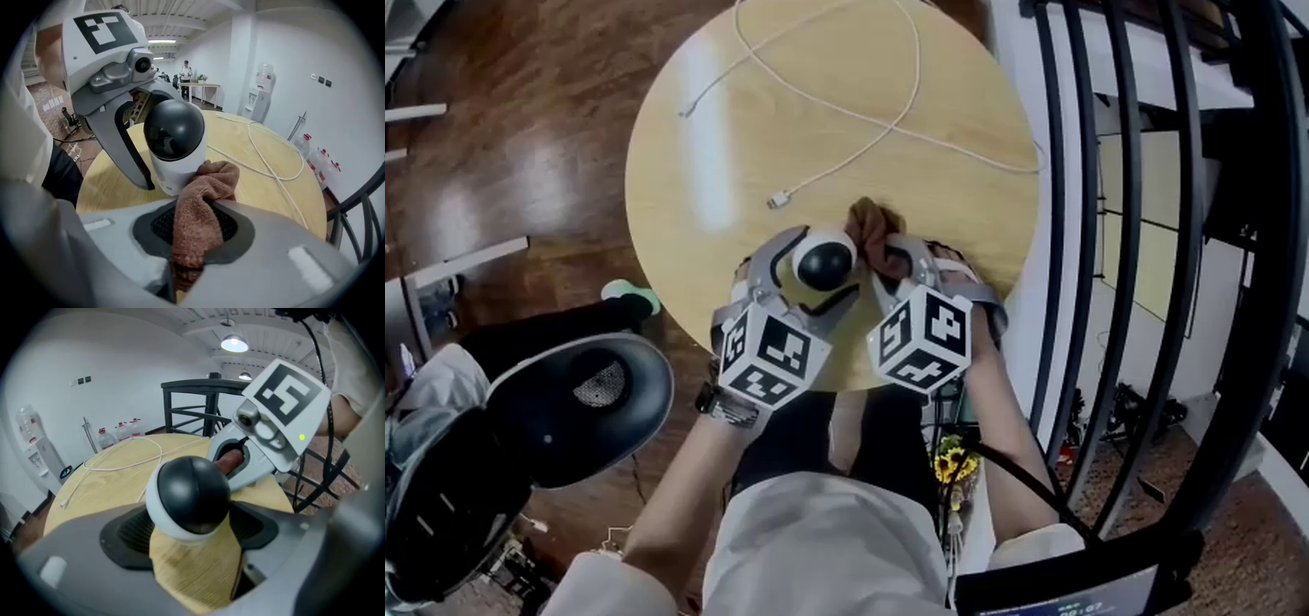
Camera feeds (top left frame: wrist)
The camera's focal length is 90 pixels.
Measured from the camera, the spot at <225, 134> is 25cm away.
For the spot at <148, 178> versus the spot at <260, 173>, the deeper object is the spot at <260, 173>.
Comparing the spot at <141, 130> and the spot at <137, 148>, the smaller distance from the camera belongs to the spot at <137, 148>.
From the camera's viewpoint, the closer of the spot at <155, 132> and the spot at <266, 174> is the spot at <155, 132>.
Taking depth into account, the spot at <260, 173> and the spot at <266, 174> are 1cm apart.
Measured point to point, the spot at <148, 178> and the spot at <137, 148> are 16cm apart.
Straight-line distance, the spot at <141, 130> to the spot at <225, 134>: 26cm.
